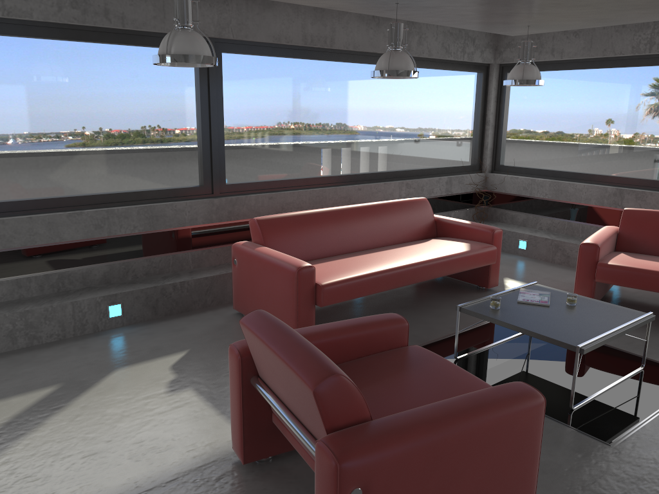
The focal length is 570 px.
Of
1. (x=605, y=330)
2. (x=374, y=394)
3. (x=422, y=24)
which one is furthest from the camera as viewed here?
(x=422, y=24)

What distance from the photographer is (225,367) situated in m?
4.13

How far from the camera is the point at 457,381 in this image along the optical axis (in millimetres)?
2826

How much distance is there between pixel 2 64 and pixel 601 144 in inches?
252

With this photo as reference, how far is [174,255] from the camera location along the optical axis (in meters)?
5.40

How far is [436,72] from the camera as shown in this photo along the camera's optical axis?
7.32 metres

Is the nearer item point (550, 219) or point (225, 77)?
point (225, 77)

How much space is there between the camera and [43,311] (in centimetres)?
446

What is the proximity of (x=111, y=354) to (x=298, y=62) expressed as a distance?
3.51 metres

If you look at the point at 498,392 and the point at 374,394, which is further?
the point at 374,394

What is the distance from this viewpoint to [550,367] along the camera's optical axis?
4.20 meters

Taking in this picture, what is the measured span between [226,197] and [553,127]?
445 centimetres

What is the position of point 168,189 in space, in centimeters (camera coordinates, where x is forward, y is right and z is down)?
(534, -151, -54)

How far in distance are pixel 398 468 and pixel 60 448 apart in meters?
2.05

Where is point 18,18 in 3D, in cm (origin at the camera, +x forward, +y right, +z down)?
(430, -234, -172)

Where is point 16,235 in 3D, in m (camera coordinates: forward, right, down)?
(4.53, -2.48, -0.09)

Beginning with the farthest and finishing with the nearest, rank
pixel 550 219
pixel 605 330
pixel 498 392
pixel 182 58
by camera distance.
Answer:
pixel 550 219, pixel 605 330, pixel 182 58, pixel 498 392

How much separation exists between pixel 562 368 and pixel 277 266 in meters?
2.26

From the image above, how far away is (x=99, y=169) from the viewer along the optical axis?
196 inches

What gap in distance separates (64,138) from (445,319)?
3.63 metres

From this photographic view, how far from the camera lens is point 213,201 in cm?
555

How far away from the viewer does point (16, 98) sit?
4478 millimetres

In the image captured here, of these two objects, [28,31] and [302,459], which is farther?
[28,31]
